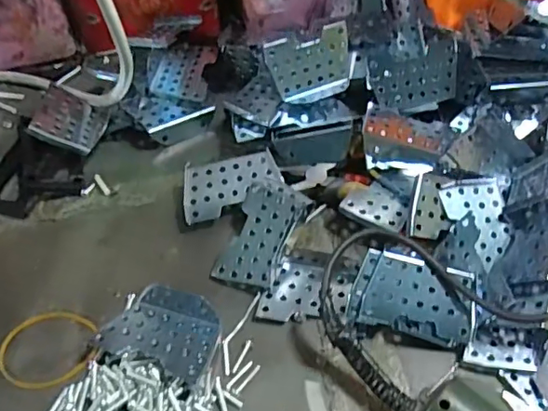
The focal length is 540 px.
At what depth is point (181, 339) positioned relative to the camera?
329mm

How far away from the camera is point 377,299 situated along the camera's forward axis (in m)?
0.328

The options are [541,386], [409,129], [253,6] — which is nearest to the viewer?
[541,386]

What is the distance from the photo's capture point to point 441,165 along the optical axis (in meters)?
0.372

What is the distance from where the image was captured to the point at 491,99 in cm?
41.5

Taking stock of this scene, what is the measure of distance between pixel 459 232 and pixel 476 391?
0.369ft

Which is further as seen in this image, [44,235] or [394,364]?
[44,235]

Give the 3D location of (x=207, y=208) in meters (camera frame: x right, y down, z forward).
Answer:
(-0.046, 0.003, 0.395)

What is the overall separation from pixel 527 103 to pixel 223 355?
0.313 metres

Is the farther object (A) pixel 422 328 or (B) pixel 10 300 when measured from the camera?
(B) pixel 10 300

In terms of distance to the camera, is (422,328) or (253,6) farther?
(253,6)

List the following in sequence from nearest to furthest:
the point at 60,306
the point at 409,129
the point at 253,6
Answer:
the point at 60,306
the point at 409,129
the point at 253,6

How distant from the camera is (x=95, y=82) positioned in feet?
1.671

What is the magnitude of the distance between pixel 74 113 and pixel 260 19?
0.191 m

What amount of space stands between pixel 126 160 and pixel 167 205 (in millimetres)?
60

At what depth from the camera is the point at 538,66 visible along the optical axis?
414 mm

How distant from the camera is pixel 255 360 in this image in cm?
33.3

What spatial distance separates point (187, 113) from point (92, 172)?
0.087m

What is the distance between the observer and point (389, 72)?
448 millimetres

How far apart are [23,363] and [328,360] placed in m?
0.185

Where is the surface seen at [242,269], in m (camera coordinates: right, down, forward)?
(-0.020, 0.043, 0.364)

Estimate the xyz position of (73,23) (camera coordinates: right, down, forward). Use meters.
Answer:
(-0.180, -0.165, 0.525)

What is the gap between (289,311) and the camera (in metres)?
0.350
